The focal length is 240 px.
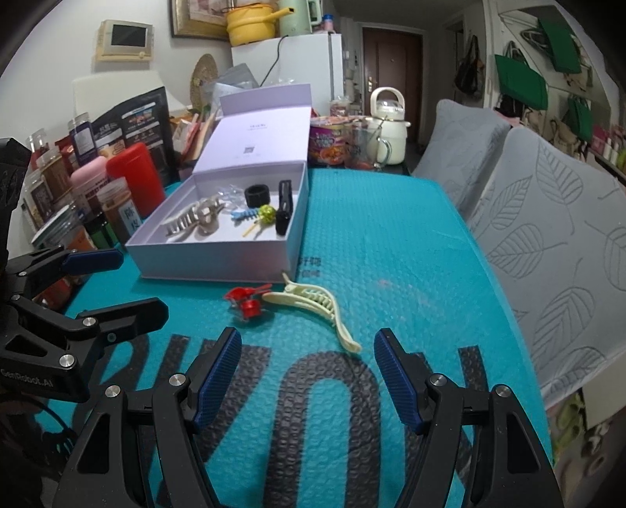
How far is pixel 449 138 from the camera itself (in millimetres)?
643

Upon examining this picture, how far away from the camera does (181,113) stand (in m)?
0.569

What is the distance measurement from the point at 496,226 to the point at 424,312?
11.60 inches

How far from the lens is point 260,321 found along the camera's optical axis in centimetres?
22.9

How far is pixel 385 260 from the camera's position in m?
0.281

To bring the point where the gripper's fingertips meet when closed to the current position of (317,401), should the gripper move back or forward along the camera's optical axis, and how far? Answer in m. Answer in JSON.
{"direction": "forward", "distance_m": 0.040}

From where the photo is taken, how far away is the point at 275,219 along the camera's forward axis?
323 millimetres

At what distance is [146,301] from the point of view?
0.344 feet

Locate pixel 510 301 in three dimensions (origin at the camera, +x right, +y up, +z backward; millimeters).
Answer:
(332, -56, -288)

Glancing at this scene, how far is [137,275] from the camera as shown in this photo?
0.289m

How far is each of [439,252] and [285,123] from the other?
1.270 ft

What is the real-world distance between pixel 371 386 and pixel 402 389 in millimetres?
111

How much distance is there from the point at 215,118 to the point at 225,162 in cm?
21.0

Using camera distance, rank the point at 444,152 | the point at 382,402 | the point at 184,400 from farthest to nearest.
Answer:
1. the point at 444,152
2. the point at 382,402
3. the point at 184,400

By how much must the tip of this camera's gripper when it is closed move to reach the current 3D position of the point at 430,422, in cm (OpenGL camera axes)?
(3.9, -1.4, 7.1)

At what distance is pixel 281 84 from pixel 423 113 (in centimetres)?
328.0

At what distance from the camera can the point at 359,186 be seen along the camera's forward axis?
41.3 centimetres

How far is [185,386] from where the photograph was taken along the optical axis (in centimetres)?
7.1

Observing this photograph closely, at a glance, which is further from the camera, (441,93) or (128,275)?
(441,93)

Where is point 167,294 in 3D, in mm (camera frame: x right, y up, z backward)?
(-172, -34, -260)

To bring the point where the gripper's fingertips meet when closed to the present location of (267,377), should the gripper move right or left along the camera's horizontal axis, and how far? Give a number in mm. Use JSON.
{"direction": "left", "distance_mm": 35}

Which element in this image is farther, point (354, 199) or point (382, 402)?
point (354, 199)

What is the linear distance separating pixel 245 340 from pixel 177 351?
7.3 cm

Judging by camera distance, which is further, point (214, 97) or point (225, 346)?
point (214, 97)

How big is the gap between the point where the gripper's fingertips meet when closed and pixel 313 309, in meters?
0.097

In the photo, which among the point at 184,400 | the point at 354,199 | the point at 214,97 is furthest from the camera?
the point at 214,97

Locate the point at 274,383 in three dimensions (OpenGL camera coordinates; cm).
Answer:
(-2.7, -9.7, -18.2)
